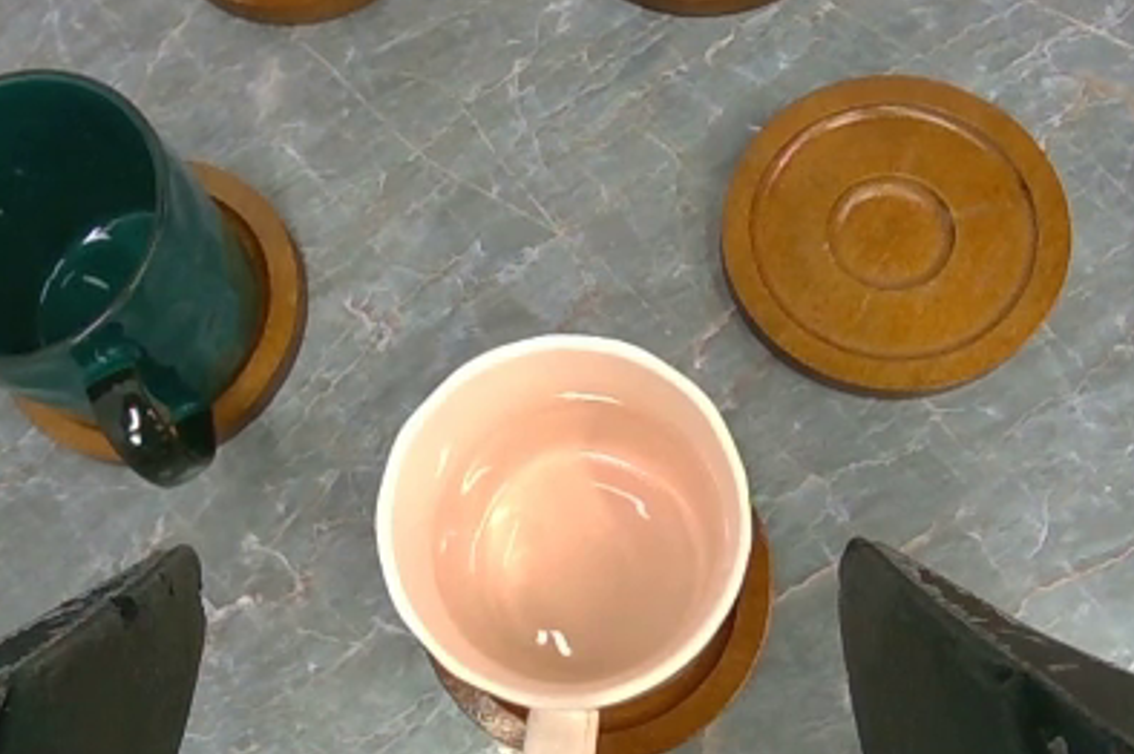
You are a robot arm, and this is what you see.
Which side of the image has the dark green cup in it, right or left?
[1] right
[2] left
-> 2
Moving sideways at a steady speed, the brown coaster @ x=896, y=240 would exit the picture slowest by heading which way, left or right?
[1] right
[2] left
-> 2
